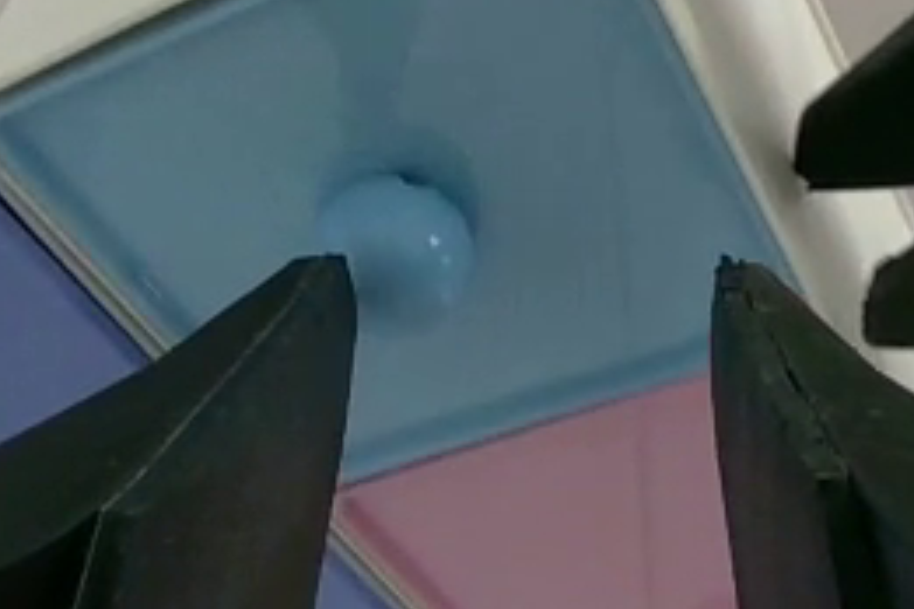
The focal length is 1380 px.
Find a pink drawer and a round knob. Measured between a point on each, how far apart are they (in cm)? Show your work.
Pink drawer: pixel (569, 572), depth: about 20.0 cm
Round knob: pixel (393, 236), depth: about 15.1 cm
Offset in the image plane: about 5.7 cm
Depth offset = 20.0 - 15.1 = 4.9 cm
Distance = sqrt(offset in the image plane^2 + depth offset^2) = sqrt(5.7^2 + 4.9^2) = 7.5 cm
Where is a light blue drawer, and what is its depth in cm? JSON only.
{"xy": [376, 103], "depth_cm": 14.8}
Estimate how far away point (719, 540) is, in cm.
19.8
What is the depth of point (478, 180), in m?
0.155
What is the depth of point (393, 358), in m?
0.172
